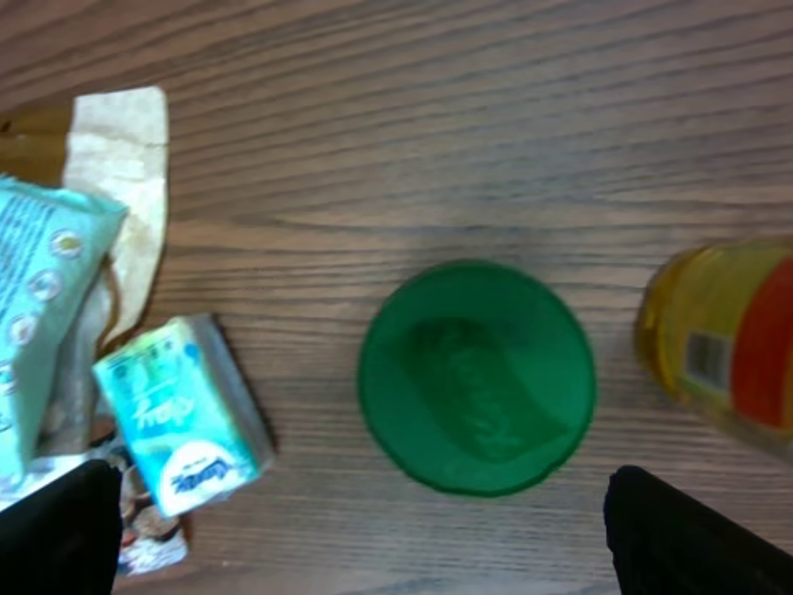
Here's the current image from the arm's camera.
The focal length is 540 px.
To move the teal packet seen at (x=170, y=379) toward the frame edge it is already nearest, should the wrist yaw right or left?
Right
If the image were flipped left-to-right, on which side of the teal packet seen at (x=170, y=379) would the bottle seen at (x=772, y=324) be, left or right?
Left
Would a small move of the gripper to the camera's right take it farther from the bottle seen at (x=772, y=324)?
No
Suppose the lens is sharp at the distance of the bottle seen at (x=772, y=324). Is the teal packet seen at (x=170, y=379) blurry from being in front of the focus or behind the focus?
Behind the focus
